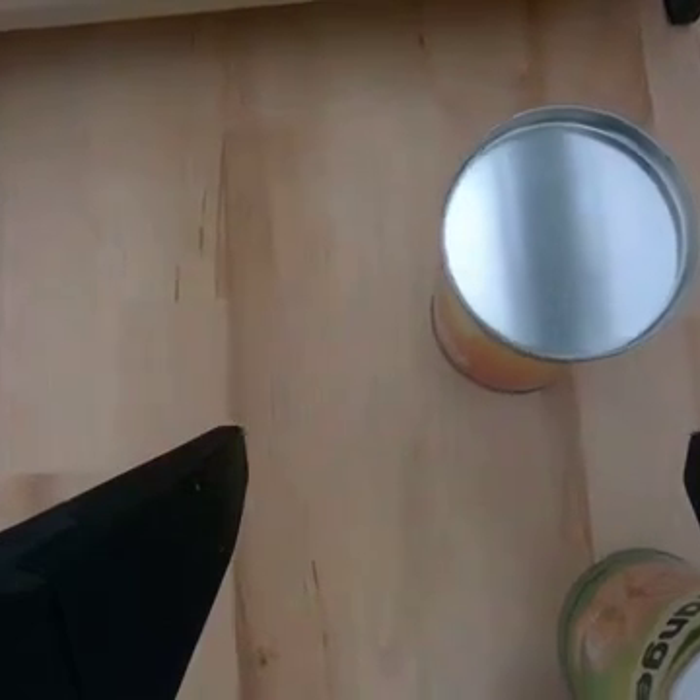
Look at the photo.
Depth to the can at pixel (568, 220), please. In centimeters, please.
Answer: 16.3 centimeters
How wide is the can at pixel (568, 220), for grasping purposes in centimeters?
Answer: 6.6 centimeters
